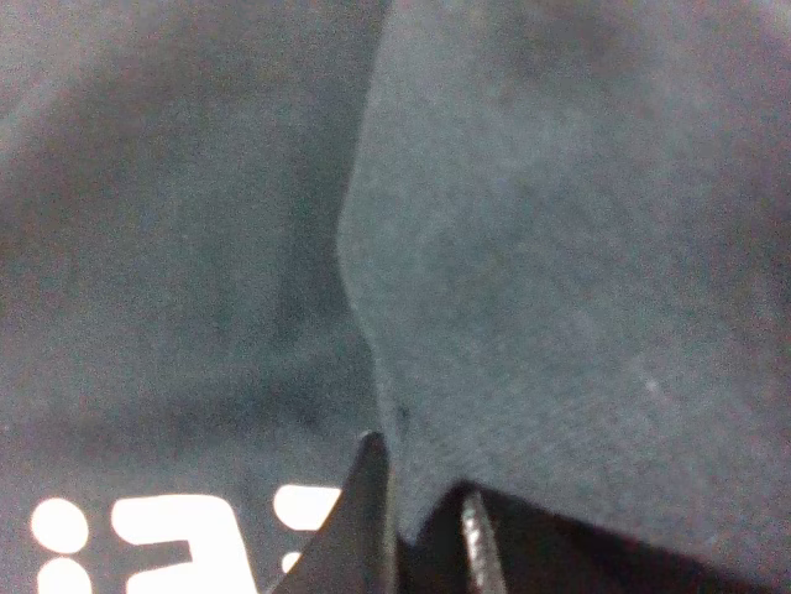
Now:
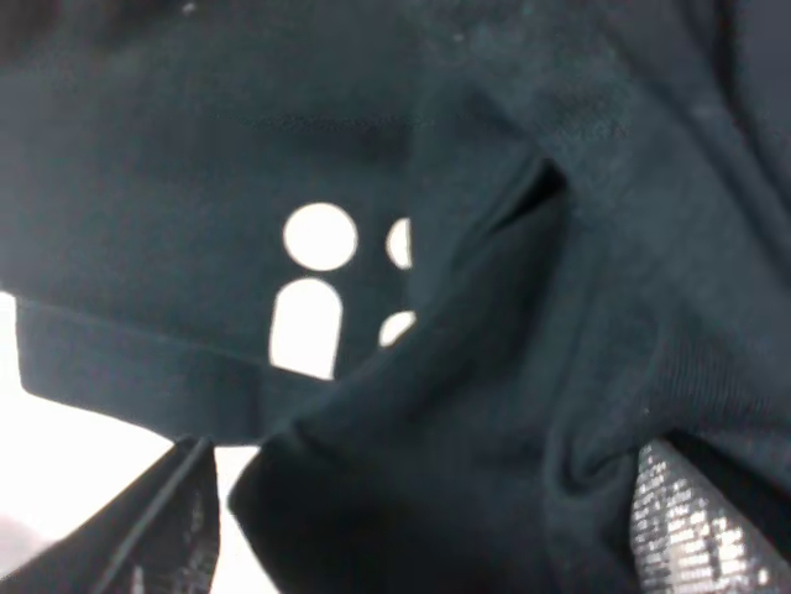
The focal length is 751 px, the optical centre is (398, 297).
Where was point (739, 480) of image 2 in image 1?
on the gripper
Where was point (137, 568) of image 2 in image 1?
on the gripper
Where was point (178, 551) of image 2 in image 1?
on the gripper
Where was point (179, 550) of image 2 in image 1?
on the gripper
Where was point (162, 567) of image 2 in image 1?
on the gripper
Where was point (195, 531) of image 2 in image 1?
on the gripper
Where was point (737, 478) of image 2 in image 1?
on the gripper
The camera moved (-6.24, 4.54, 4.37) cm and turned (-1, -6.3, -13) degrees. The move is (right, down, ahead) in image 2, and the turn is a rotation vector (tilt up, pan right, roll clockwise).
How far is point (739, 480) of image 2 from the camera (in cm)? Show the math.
Same point in image 1: it moves with the camera, so can't triangulate
Estimated depth ~ 10.1 cm
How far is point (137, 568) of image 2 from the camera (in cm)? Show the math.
Same point in image 1: it moves with the camera, so can't triangulate
Estimated depth ~ 9.2 cm
